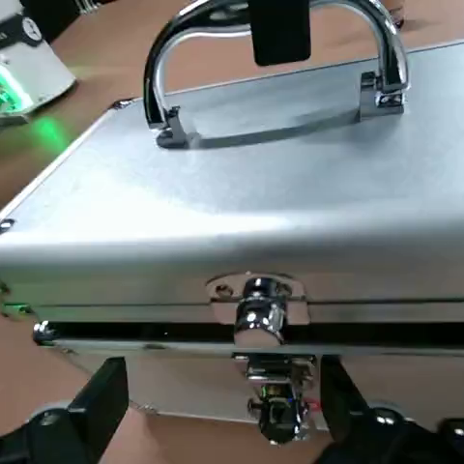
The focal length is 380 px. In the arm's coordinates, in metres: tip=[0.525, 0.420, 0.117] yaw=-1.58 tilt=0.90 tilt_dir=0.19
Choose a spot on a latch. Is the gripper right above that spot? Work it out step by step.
Latch: at (263, 311)
Where the gripper would land: (226, 364)
Gap right in the image ≈ 0.026 m
Gap up in the image ≈ -0.007 m (measured in the arm's xy plane; from this camera angle, the point appears above the landing spot)
Image right, in the arm's axes = (cos(yaw), sin(yaw)) = (cos(-1.58), sin(-1.58)) = (-0.009, -1.000)
Image up, in the arm's axes = (-sin(yaw), cos(yaw)) = (1.000, -0.009)
Move = gap right · image right + gap up · image up = 0.026 · (-0.009, -1.000) + (-0.007) · (1.000, -0.009) = (-0.007, -0.026) m
Goal = tip + move = (0.525, 0.420) + (-0.007, -0.026) = (0.518, 0.394) m
Distance to move = √((-0.007)² + (-0.026)²) = 0.027 m
Lined up (within 0.02 m)? 0.027 ≥ 0.02, so no
